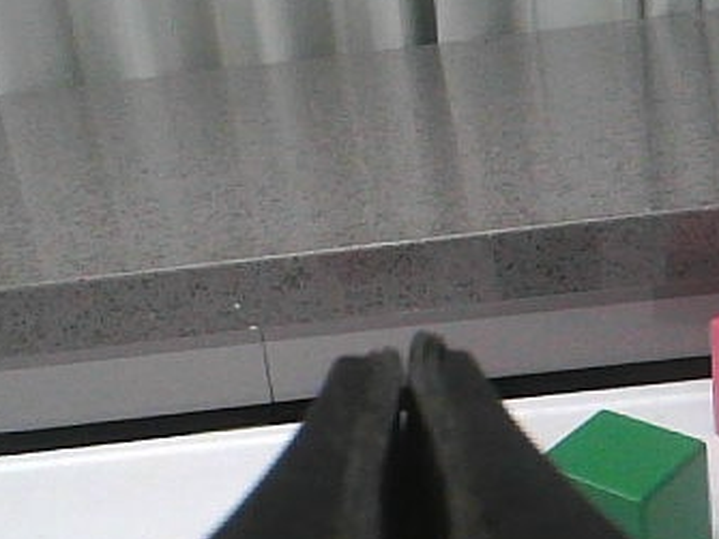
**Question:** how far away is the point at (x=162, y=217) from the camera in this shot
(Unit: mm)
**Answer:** 623

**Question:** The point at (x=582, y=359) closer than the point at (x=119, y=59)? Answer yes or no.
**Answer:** Yes

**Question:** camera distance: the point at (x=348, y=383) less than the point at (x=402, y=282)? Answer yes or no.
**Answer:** Yes

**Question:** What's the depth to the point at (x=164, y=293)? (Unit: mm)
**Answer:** 544

